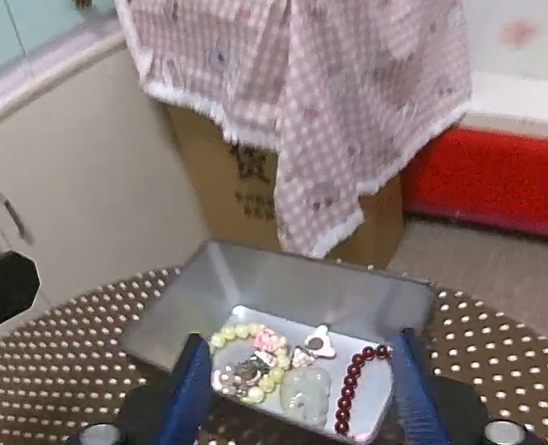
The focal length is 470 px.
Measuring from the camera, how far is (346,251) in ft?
3.798

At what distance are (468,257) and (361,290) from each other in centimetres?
114.0

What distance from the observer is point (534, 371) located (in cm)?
23.6

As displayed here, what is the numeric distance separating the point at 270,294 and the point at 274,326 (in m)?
0.026

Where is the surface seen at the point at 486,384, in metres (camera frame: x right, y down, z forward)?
(0.122, 0.093, 0.239)

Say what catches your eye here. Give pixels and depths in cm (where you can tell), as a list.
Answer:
- pale jade pendant [309,391]: 26.4 cm
- red ottoman [533,178]: 108.9 cm
- dark red bead bracelet [356,372]
- yellow-green bead bracelet [234,334]
- silver metal tin [162,329]: 25.8 cm
- pink checked cloth [306,49]: 75.2 cm

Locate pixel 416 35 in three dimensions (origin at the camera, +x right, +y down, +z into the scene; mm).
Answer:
(331, -444, 1006)

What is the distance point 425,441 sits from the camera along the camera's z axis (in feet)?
0.274

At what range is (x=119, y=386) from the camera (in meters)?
0.298

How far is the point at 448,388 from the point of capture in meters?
0.088

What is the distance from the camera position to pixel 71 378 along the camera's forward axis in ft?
1.019

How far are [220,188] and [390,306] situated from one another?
96.3 cm

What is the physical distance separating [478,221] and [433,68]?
1.554 feet

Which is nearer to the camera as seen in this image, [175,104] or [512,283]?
[175,104]

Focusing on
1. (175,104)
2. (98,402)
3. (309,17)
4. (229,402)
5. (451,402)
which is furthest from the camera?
(175,104)

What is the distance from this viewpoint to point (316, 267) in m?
0.258

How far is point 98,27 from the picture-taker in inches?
39.61

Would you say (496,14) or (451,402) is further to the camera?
(496,14)
